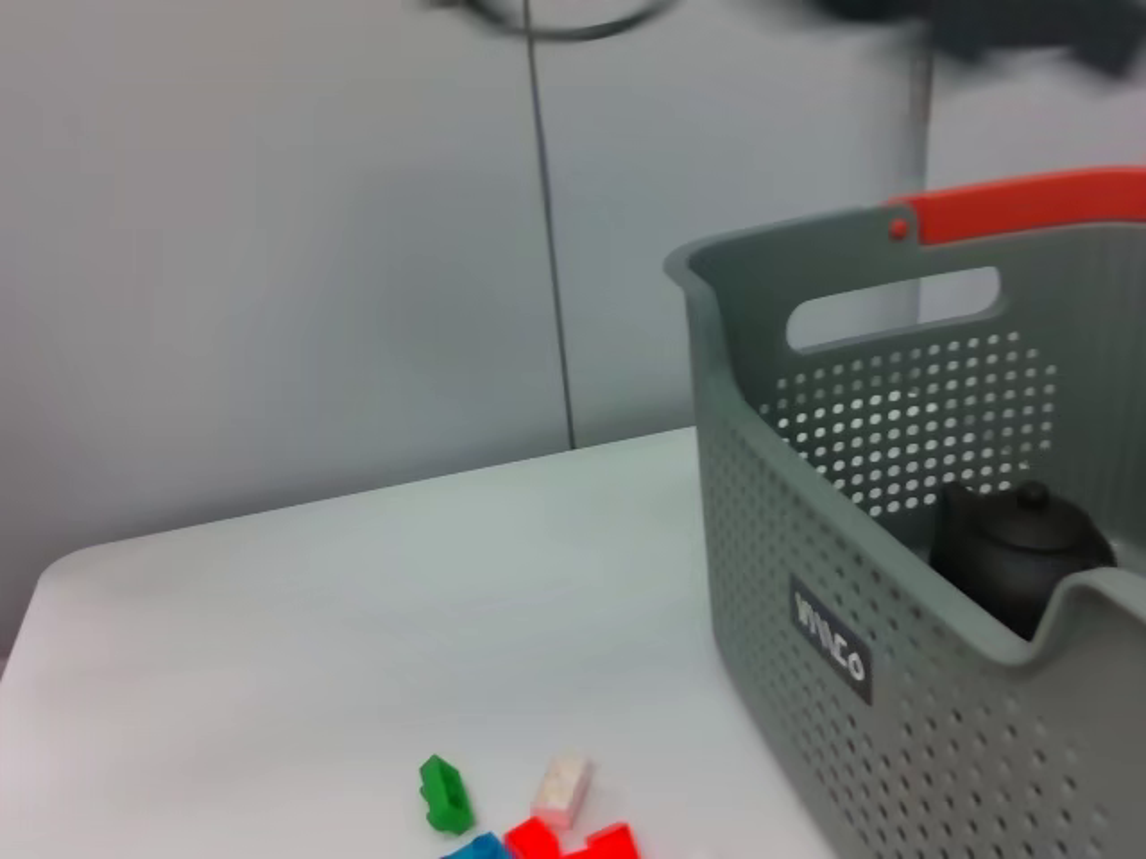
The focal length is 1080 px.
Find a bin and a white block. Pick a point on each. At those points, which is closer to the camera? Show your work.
Bin: pixel (860, 593), depth ≈ 33.2 cm
White block: pixel (564, 781), depth ≈ 44.6 cm
Compare the depths: 33.2 < 44.6
Closer: bin
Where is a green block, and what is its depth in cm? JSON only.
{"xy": [444, 791], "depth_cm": 44.2}
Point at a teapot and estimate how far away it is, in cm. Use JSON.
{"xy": [1021, 546], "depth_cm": 49.4}
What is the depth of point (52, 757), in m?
0.511
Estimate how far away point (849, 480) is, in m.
0.548
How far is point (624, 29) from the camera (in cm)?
66.0
